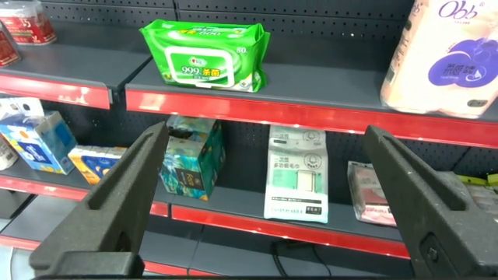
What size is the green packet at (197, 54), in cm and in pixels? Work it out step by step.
Real size ≈ 17.7 cm
Opposite edges: (151, 53), (262, 57)
Apparent size = √((262 - 151)² + (57 - 53)²) = 111 px
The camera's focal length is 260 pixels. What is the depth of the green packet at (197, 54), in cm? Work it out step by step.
Distance from the camera = focal length · real size / apparent size = 260 · 17.7 / 111 = 41.5 cm
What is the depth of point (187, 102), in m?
0.442
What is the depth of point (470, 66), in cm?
34.8
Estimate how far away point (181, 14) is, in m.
0.628
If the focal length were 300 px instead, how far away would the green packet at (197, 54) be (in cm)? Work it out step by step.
Distance from the camera = focal length · real size / apparent size = 300 · 17.7 / 111 = 47.8 cm
